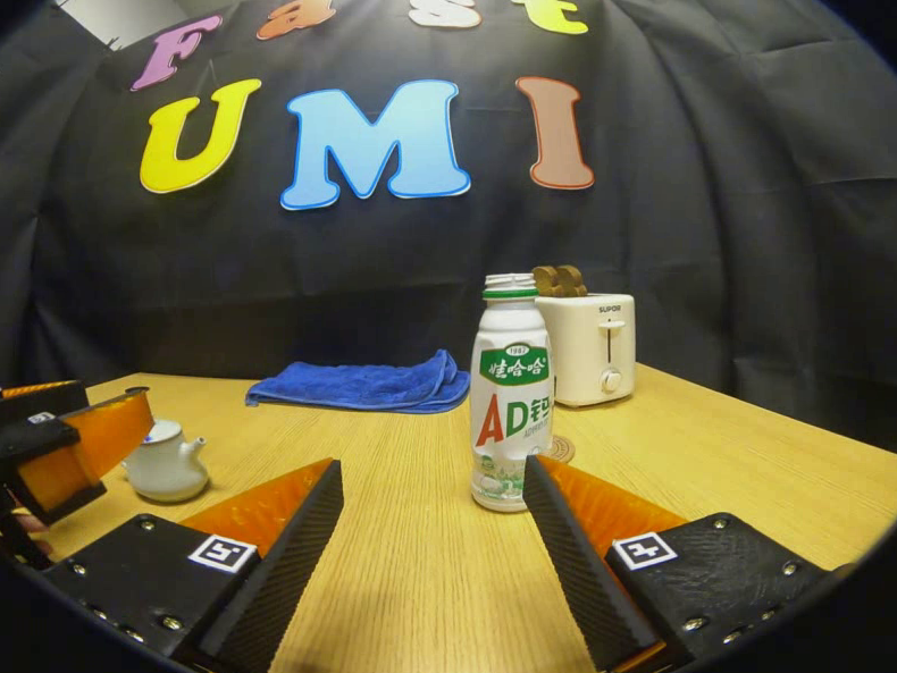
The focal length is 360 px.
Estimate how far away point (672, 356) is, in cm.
64.0
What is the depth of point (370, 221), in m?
0.63
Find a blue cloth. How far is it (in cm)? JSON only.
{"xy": [422, 388], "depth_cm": 51.0}
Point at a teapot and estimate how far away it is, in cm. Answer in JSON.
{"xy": [165, 468], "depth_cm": 20.7}
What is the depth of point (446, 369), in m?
0.58
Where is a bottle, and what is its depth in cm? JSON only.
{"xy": [513, 343], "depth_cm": 21.7}
